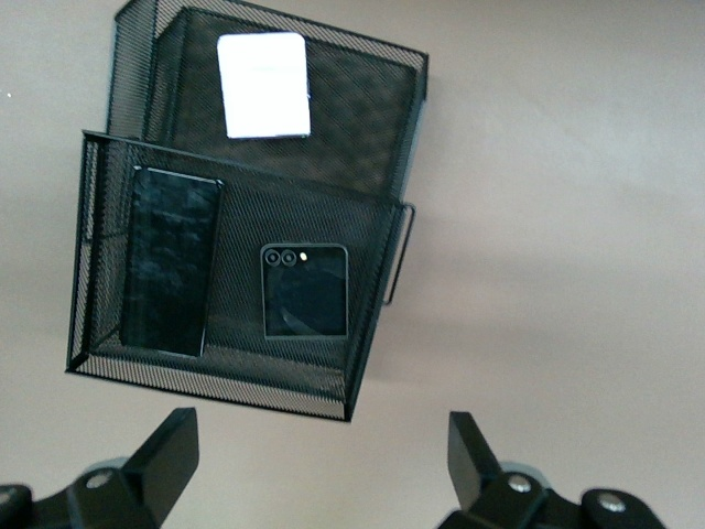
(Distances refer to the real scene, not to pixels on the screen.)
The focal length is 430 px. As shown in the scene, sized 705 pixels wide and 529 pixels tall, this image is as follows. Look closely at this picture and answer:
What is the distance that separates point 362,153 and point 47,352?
0.440 m

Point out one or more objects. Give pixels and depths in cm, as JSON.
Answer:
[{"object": "long black slab phone", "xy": [167, 262], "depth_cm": 35.2}, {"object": "lavender-white phone", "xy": [264, 84], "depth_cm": 41.1}, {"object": "small squarish black phone", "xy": [304, 290], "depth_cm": 35.4}]

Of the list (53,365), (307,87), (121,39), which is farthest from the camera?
(53,365)

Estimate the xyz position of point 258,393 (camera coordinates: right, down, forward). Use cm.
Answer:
(-8.5, 11.2, 37.4)

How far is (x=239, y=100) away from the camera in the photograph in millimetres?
416

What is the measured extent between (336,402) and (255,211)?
18.7cm

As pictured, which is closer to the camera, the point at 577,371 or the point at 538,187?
the point at 538,187

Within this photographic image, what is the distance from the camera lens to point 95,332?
37.2cm

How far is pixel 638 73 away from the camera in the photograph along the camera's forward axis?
462mm

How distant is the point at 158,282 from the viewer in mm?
356

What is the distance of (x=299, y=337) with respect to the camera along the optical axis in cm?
36.4

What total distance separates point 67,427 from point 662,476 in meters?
0.798

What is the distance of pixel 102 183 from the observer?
33.9 centimetres

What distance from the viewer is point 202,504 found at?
0.565 meters

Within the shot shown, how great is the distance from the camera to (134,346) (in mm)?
374

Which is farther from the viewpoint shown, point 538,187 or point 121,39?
point 538,187

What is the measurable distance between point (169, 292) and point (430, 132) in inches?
12.28

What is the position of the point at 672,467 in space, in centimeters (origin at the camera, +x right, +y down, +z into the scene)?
(44.1, 28.0, 58.8)
